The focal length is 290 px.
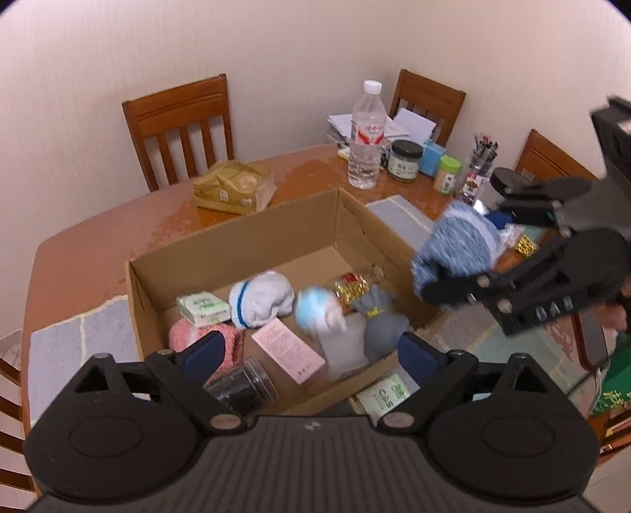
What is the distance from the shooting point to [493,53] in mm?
745

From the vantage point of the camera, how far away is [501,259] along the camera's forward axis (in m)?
0.456

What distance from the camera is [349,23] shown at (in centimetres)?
92.3

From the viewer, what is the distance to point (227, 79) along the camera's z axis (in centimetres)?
88.6

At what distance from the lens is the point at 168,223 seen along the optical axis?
1.579 feet

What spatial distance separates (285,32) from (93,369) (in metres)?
1.201

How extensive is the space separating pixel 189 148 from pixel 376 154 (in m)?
0.754

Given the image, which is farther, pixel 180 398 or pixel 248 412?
pixel 248 412

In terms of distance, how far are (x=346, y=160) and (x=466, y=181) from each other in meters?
0.282

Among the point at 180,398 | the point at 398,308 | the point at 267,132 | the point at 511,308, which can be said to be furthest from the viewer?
the point at 267,132

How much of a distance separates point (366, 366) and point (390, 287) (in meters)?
0.118

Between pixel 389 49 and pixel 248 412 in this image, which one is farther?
pixel 389 49

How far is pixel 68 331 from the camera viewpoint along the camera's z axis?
310 millimetres

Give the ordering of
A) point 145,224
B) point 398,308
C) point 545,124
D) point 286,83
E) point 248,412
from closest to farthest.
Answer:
point 248,412, point 398,308, point 145,224, point 545,124, point 286,83

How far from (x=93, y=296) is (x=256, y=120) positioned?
95.3 centimetres

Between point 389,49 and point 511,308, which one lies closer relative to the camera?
point 511,308

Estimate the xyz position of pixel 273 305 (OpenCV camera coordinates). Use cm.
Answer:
(-4.4, 4.5, 32.7)

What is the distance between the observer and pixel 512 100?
0.787 meters

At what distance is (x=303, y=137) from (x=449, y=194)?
2.774 feet

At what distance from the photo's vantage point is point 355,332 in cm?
30.8

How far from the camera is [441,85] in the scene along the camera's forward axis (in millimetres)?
1016

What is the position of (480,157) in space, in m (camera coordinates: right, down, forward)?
(0.337, -0.216, 0.491)

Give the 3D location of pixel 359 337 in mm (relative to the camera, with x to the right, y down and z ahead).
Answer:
(49, 77, 304)
